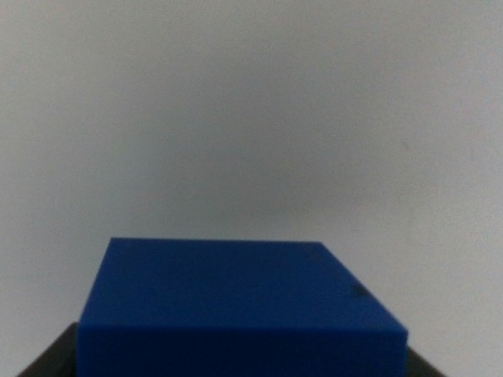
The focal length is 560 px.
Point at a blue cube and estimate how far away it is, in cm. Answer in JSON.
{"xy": [241, 345], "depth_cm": 9.6}
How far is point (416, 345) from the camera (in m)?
0.226
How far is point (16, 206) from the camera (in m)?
0.197
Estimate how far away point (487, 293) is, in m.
0.225
